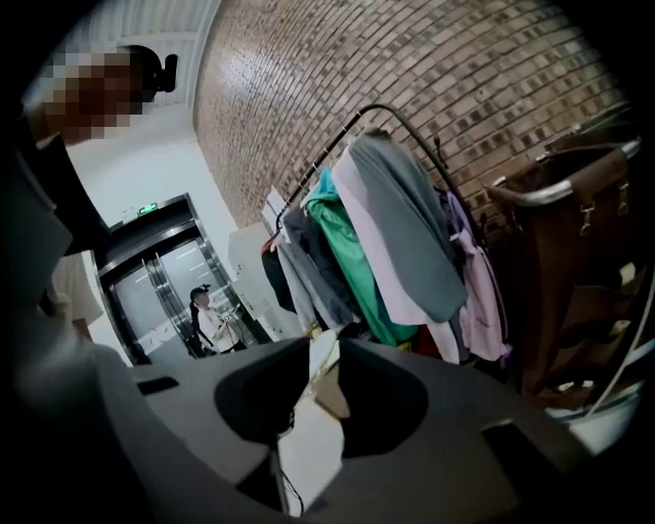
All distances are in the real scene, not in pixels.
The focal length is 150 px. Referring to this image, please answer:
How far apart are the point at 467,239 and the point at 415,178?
0.779 ft

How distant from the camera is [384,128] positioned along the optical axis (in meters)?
0.550

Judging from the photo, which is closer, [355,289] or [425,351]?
[355,289]

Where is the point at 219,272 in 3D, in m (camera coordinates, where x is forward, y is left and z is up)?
(2.166, 1.733, -0.201)

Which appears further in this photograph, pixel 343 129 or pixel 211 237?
pixel 211 237

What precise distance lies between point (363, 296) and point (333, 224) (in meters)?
0.248

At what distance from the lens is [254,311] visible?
138.4cm

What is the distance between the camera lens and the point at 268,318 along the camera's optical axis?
6.522 ft

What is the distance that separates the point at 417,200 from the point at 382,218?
15.9cm

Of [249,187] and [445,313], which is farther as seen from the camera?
[249,187]

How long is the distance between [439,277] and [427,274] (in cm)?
3.3

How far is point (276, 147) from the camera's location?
999 millimetres

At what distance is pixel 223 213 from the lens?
229.6 centimetres

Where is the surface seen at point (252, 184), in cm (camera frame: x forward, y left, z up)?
(145.6, 80.9, 80.4)

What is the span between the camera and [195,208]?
6.716ft

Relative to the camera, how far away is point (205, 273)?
2048mm

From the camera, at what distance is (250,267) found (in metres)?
1.525
